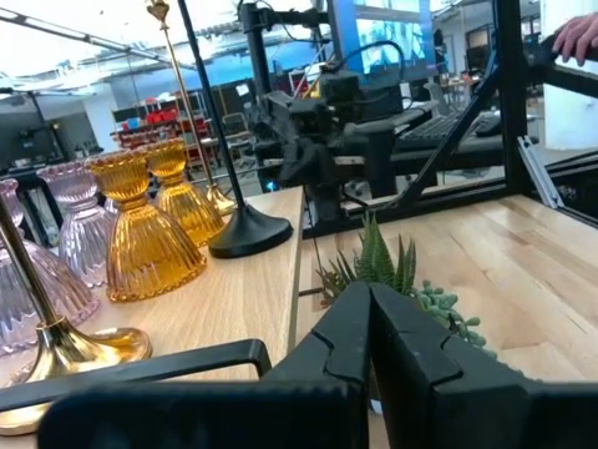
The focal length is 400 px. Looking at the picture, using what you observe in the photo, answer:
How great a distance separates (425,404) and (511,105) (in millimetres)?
724

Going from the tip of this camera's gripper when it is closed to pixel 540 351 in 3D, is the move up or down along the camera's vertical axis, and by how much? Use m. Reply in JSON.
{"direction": "down", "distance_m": 0.079}

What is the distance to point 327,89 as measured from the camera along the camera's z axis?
568 mm

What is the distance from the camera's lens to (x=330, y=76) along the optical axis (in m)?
0.571

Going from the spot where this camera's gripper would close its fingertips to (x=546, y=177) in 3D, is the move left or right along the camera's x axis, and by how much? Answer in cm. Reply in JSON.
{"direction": "right", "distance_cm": 36.5}

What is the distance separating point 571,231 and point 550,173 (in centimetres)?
21.9

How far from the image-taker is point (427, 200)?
638 mm

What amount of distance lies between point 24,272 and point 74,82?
12.937 feet

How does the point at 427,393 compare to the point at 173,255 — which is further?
the point at 173,255

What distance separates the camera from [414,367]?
0.212 ft

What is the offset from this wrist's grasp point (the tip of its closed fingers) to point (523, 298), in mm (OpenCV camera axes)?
(194, 50, 256)

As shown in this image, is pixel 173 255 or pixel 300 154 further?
pixel 300 154

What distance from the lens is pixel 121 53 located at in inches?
139.74

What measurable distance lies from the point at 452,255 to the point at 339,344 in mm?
445

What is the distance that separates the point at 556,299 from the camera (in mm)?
351

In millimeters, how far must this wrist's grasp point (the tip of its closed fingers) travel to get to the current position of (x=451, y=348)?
43

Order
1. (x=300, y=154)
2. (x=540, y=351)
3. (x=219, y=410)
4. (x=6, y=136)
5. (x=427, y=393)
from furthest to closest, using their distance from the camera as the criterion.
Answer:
(x=6, y=136)
(x=300, y=154)
(x=540, y=351)
(x=427, y=393)
(x=219, y=410)

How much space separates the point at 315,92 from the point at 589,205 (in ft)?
1.661

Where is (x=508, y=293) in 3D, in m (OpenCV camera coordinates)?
(0.205, 0.067, 0.376)

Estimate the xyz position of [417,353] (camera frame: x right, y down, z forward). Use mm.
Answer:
(20, 21, 65)

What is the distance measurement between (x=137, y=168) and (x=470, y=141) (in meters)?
0.602

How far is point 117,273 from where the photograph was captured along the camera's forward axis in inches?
11.64

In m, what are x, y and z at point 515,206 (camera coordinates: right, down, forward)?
(0.327, -0.027, 0.584)

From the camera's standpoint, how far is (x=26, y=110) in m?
3.362

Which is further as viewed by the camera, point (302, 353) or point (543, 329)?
point (543, 329)

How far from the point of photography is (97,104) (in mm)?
3508

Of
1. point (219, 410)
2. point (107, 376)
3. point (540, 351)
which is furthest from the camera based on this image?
point (540, 351)
